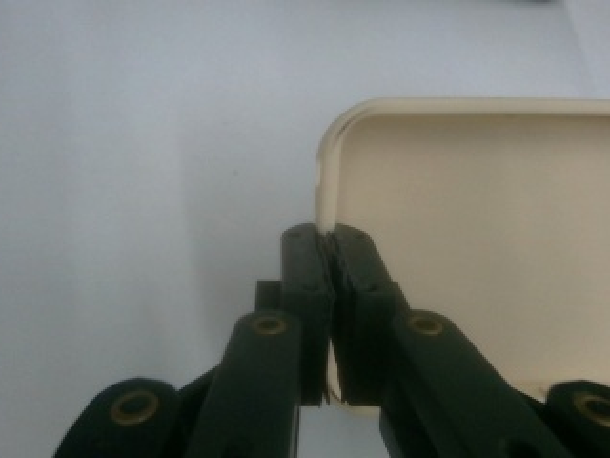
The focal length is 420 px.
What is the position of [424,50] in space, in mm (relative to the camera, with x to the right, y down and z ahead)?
(66, -100, 234)

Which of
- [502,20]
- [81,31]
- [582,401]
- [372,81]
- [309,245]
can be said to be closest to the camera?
[582,401]

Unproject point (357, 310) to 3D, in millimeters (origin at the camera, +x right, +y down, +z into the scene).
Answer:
(10, 15, 77)

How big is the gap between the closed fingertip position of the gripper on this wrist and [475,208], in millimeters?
51

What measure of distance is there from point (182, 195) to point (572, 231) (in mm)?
141

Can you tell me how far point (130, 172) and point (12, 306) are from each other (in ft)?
0.217

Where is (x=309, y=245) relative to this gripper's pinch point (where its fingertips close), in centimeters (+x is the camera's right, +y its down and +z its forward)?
(-0.2, -0.5, -1.5)

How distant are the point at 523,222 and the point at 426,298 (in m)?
0.037

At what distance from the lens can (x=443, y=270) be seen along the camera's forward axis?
131 mm

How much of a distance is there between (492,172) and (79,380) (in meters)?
0.154

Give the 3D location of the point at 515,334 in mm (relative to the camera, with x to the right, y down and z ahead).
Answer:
(69, 35, 139)

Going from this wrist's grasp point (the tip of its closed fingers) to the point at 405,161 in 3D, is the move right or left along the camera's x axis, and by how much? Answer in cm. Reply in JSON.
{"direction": "right", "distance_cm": 2.5}

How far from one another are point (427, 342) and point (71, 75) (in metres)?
0.177

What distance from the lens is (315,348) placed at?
7.9 cm

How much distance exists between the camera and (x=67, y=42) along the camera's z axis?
0.171 metres

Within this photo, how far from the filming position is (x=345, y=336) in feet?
0.267

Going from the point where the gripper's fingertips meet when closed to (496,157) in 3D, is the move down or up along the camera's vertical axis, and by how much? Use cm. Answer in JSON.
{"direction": "up", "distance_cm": 2.9}

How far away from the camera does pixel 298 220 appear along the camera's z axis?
186 mm

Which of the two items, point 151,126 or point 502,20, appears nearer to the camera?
point 151,126

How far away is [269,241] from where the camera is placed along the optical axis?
7.07 inches

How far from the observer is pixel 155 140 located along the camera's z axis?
17.4cm

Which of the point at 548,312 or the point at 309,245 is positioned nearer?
the point at 309,245

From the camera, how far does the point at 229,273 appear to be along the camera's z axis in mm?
171

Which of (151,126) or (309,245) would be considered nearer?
(309,245)

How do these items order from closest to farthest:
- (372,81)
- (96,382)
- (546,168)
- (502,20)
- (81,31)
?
1. (546,168)
2. (96,382)
3. (81,31)
4. (372,81)
5. (502,20)

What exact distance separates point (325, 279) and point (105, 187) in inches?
4.67

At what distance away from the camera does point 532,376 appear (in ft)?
0.466
